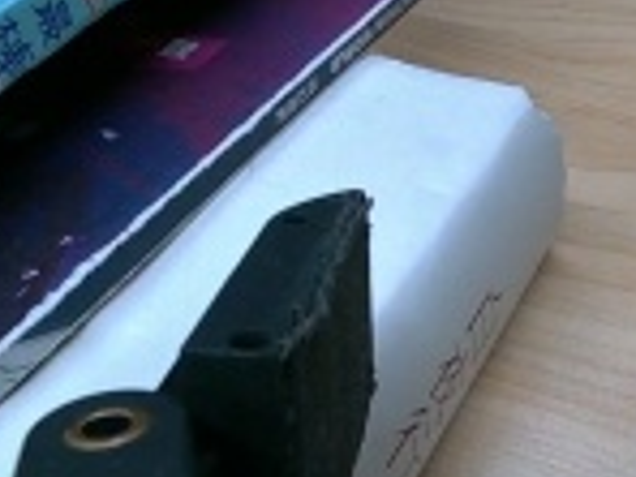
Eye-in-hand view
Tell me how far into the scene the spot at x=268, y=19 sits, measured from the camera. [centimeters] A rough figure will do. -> 18 cm or so.
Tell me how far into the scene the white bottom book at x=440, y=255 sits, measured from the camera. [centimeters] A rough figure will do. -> 15 cm or so.
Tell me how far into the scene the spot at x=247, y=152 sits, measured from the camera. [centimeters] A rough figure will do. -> 16 cm or so.
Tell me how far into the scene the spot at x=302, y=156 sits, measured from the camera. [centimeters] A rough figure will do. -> 16 cm or so.
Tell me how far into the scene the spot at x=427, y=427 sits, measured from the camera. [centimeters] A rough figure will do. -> 14 cm or so.
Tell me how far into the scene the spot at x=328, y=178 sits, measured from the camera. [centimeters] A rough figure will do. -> 16 cm or so.
